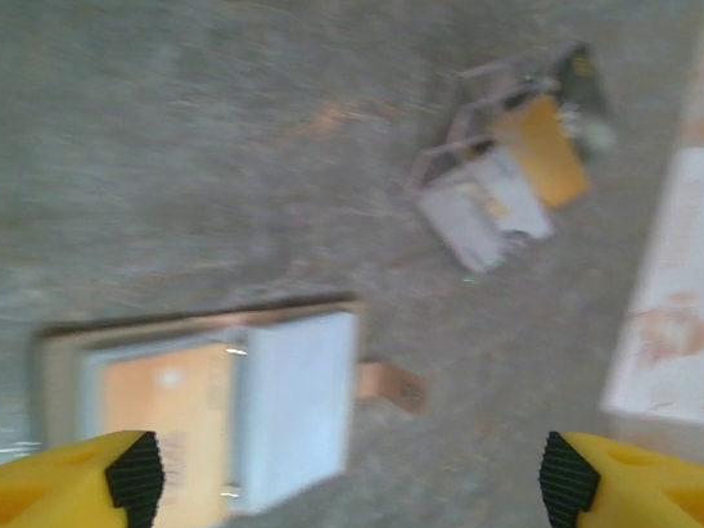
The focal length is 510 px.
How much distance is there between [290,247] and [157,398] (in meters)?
0.091

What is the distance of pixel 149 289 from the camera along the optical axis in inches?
7.93

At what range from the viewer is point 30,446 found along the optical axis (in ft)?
0.589

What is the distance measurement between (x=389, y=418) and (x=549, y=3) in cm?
31.8

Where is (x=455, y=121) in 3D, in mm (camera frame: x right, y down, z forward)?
(64, -89, 316)

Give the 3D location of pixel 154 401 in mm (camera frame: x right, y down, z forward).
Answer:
(-78, 55, 198)

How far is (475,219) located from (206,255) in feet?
0.559

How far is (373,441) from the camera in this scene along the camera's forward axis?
31.6 cm

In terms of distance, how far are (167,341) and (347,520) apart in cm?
18.3

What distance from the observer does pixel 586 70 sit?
291 mm

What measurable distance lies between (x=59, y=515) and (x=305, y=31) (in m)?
0.218

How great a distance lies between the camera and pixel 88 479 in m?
0.071

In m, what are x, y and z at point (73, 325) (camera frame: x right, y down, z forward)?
(-0.103, 0.023, 0.184)

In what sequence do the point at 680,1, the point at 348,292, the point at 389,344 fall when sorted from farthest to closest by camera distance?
1. the point at 680,1
2. the point at 389,344
3. the point at 348,292

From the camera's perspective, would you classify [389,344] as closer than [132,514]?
No

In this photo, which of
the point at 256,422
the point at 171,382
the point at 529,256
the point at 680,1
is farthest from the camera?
the point at 680,1

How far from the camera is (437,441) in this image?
0.367 metres

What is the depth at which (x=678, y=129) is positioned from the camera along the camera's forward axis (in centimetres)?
62.7

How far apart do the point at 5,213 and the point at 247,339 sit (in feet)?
0.342

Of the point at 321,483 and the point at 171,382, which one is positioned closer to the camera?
the point at 171,382

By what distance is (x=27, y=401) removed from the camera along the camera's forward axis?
0.177 metres

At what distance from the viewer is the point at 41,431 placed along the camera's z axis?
18.2 centimetres
